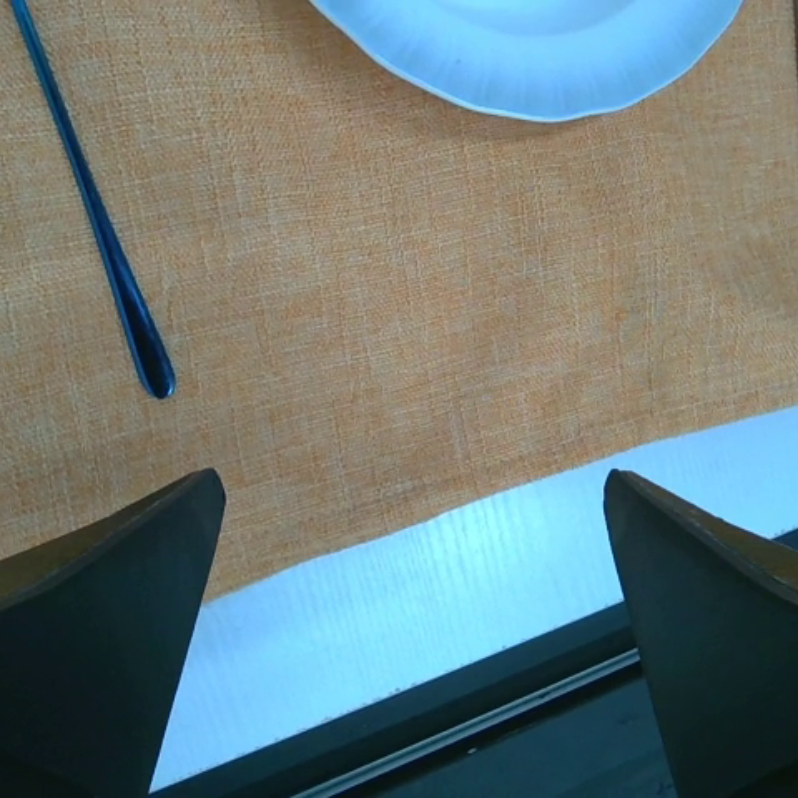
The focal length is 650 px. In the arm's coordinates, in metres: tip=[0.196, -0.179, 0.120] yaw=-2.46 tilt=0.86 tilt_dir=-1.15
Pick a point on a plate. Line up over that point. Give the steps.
Plate: at (522, 59)
Spot straight below the gripper: (336, 437)
Error right in the picture ≈ 0.061 m
Error up in the picture ≈ 0.134 m
Picture right, in the arm's axes = (cos(yaw), sin(yaw)) = (cos(-2.46), sin(-2.46)) = (-0.777, -0.630)
Picture up, in the arm's axes = (-sin(yaw), cos(yaw)) = (0.630, -0.777)
Move = error right · picture right + error up · picture up = 0.061 · (-0.777, -0.630) + 0.134 · (0.630, -0.777) = (0.037, -0.143) m
New position = tip + move = (0.196, -0.179) + (0.037, -0.143) = (0.233, -0.322) m
Length of the move = √(0.037² + (-0.143)²) = 0.148 m
Lined up before moving (within 0.02 m)? 0.148 ≥ 0.02, so no
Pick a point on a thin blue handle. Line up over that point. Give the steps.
Thin blue handle: at (142, 336)
Spot straight below the gripper: (336, 437)
Error right in the picture ≈ -0.069 m
Error up in the picture ≈ 0.038 m
Picture right, in the arm's axes = (cos(yaw), sin(yaw)) = (cos(-2.46), sin(-2.46)) = (-0.777, -0.630)
Picture up, in the arm's axes = (-sin(yaw), cos(yaw)) = (0.630, -0.777)
Move = error right · picture right + error up · picture up = -0.069 · (-0.777, -0.630) + 0.038 · (0.630, -0.777) = (0.078, 0.014) m
New position = tip + move = (0.196, -0.179) + (0.078, 0.014) = (0.274, -0.165) m
Length of the move = √(0.078² + 0.014²) = 0.079 m
Lined up before moving (within 0.02 m)? 0.079 ≥ 0.02, so no
